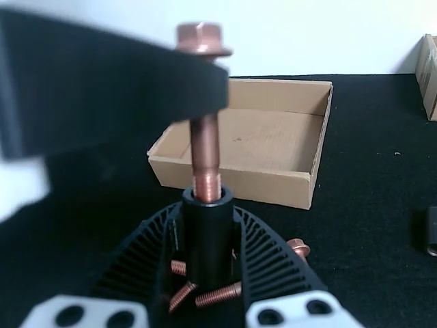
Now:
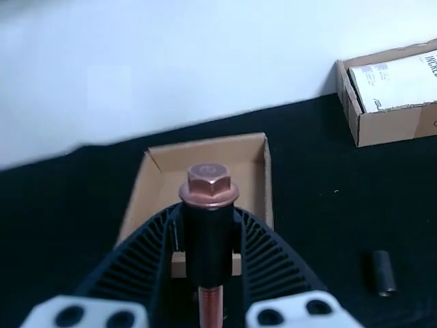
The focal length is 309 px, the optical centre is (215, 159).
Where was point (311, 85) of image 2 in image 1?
[389, 59]
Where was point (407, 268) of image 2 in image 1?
out of view
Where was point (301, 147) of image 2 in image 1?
[365, 112]
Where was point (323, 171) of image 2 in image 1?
[386, 134]
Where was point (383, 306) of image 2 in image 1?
[430, 263]
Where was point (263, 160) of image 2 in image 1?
[323, 111]
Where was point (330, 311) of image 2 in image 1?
on the gripper
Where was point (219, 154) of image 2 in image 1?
[276, 98]
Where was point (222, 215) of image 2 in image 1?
on the gripper
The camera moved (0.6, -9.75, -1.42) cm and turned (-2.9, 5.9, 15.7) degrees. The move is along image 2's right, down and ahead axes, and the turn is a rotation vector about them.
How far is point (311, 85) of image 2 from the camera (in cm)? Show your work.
Same point in image 1: (389, 59)
Lens distortion: small
Corrected for the turn = (389, 59) rotated by (2.9, -5.9, -15.7) degrees = (319, 8)
Parallax in y = 8 - 85 = -77 px
Pixels from centre = 8 - 159 = -151 px
Depth = (focal length * move down - pixels from centre * move ahead) / parallax = (309 * (-9.75) - (-151) * (-1.42)) / (-77) = (-3012.75 - 214.42) / (-77) = -3227.17 / (-77) = 41.9 cm
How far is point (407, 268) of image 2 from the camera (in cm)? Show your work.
Same point in image 1: out of view, so can't triangulate
Depth by eye: about 26.4 cm
